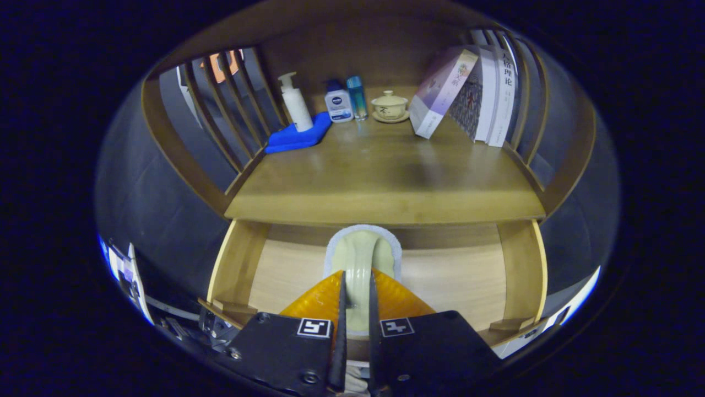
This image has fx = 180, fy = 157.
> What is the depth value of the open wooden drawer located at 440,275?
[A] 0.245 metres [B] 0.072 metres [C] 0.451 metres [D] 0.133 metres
A
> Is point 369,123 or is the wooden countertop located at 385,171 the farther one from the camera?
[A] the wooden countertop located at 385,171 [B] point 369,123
B
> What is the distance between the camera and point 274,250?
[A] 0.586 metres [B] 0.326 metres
B
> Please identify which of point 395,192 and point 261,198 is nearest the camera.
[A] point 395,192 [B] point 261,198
A
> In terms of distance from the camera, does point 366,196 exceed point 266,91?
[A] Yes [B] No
B
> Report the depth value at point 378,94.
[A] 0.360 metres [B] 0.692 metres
A
